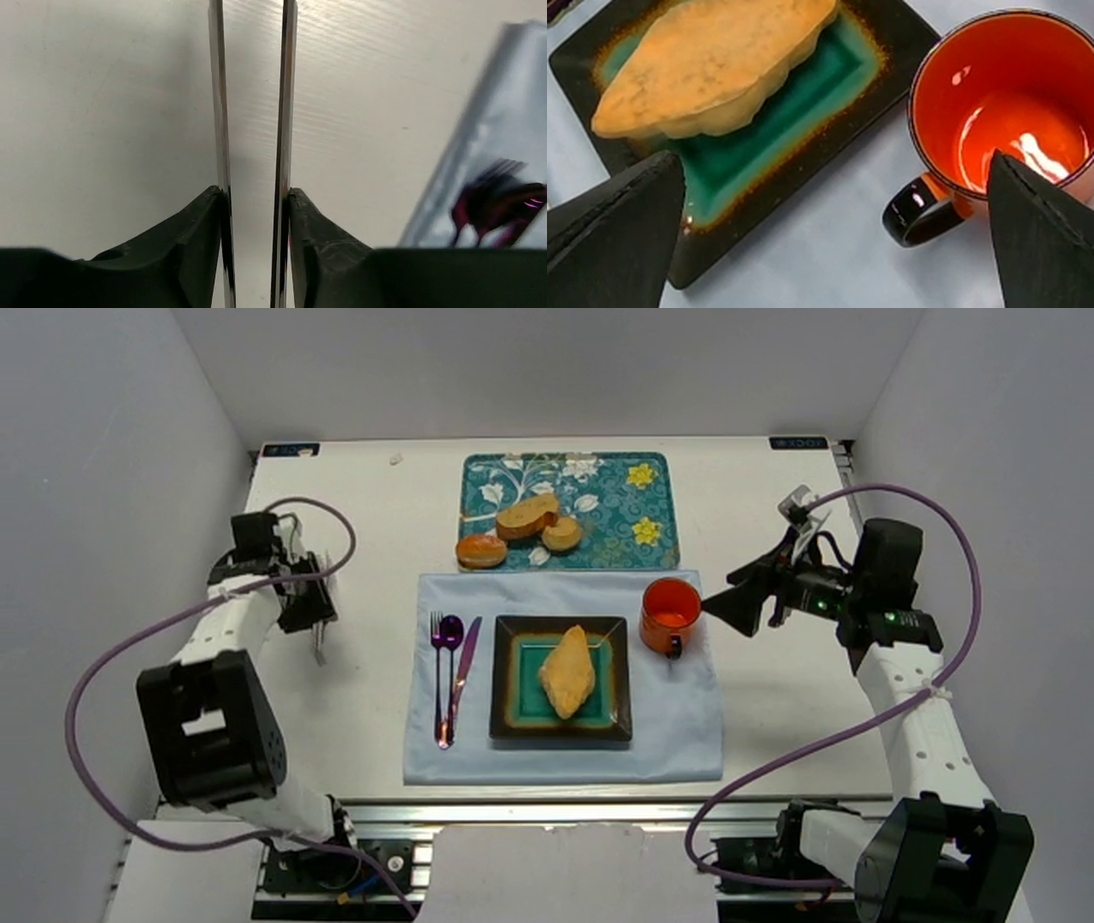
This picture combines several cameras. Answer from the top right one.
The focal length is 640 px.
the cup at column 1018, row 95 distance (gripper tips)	21.4 cm
